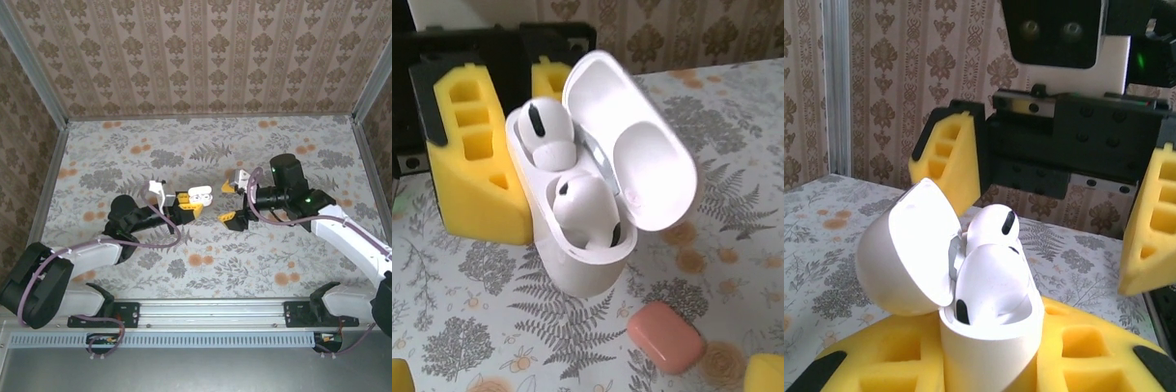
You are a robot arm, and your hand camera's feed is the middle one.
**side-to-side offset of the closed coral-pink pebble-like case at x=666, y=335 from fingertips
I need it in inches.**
3.0 in to the right

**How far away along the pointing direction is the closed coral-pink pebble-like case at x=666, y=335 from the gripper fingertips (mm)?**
173 mm

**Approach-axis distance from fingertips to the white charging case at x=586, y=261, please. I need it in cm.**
0.8 cm

